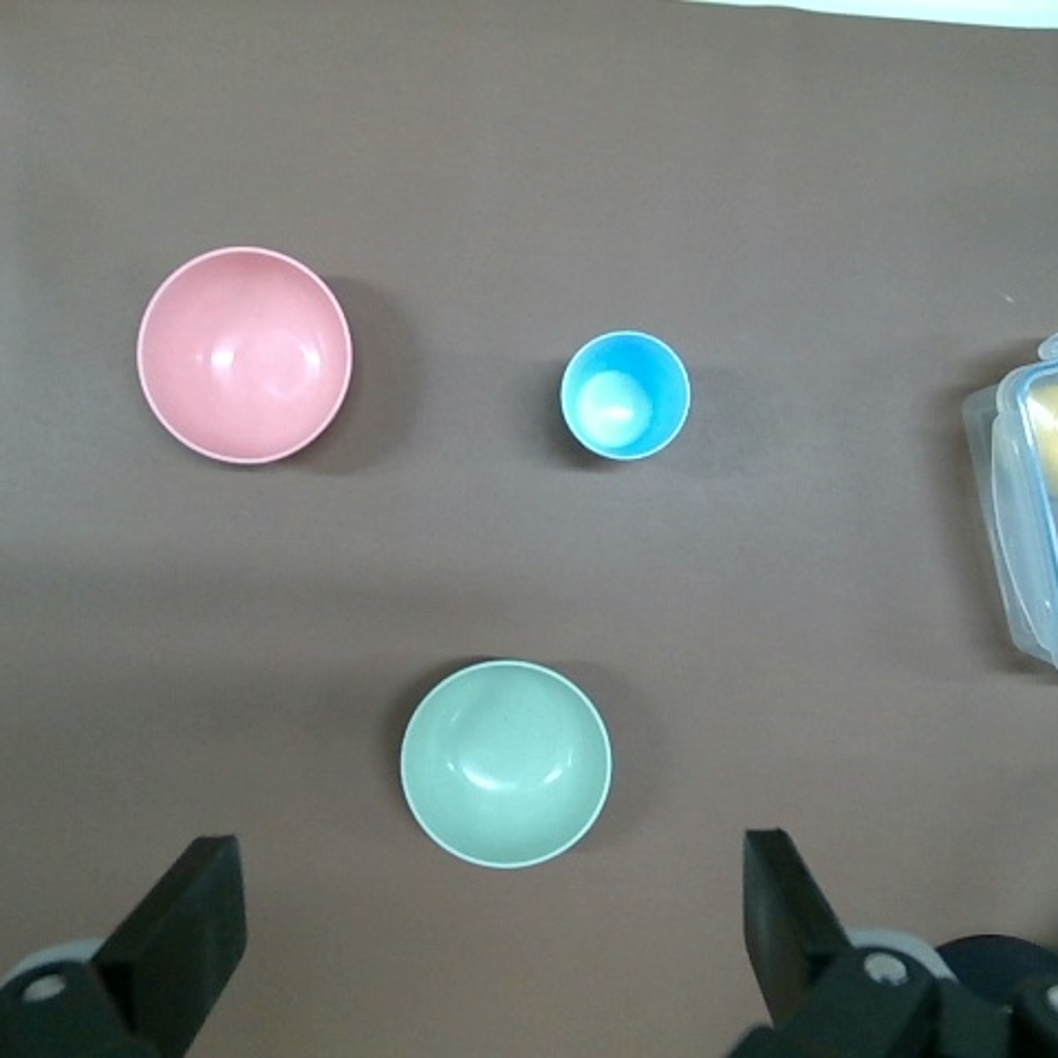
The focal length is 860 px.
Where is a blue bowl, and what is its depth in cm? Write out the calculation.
Pixel: (627, 384)
Opposite edges: (563, 395), (688, 395)
Size in the image = 688 - 563 = 125 px
Physical size: about 8.1 cm
Depth = focal length * physical size / size in the image = 860 * 8.1 / 125 = 55.7 cm
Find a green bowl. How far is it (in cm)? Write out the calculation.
Pixel: (505, 754)
Opposite edges: (432, 838), (580, 690)
Size in the image = sqrt((580 - 432)^2 + (838 - 690)^2) = 209 px
Physical size: about 13.5 cm
Depth = focal length * physical size / size in the image = 860 * 13.5 / 209 = 55.6 cm
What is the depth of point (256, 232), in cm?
57.9
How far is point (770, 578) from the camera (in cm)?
59.1
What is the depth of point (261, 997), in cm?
59.7
